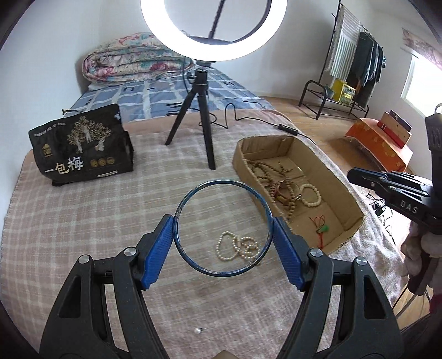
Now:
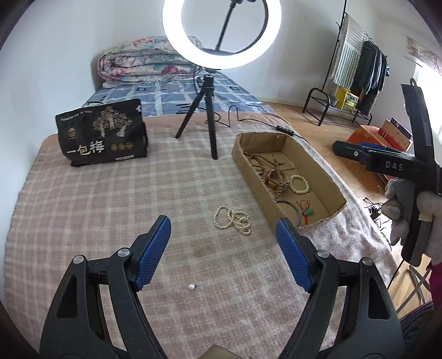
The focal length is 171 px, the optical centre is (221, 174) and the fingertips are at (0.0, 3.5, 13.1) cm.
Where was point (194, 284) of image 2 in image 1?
[199, 327]
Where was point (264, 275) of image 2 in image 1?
[277, 309]
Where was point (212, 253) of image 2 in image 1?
[217, 291]
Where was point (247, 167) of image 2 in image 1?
[252, 179]
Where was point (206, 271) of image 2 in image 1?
[212, 312]
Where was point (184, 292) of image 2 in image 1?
[189, 336]
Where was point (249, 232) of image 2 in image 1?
[259, 262]
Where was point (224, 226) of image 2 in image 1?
[229, 258]
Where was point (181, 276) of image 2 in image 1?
[184, 319]
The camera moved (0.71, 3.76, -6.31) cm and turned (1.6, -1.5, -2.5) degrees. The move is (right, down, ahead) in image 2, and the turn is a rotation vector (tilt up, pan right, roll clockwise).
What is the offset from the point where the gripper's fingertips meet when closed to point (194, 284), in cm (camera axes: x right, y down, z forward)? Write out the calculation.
Match in image 1: (199, 327)
Lens distortion: too large to triangulate
Depth ≈ 20.7 cm
Right of the camera ≈ -4.0 cm
Down from the camera ≈ 16.0 cm
Offset = (right, down, depth) - fingertips = (-4.0, 16.0, 20.7) - (0.0, 3.5, 13.1) = (-4.0, 12.5, 7.6) cm
Between the fingers? no
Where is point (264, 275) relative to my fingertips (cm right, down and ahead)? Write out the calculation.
Match in image 1: (277, 309)
Lens distortion: too large to triangulate
Depth ≈ 22.8 cm
Right of the camera ≈ 6.7 cm
Down from the camera ≈ 16.0 cm
Offset = (right, down, depth) - fingertips = (6.7, 16.0, 22.8) - (0.0, 3.5, 13.1) = (6.7, 12.5, 9.7) cm
Between the fingers? no
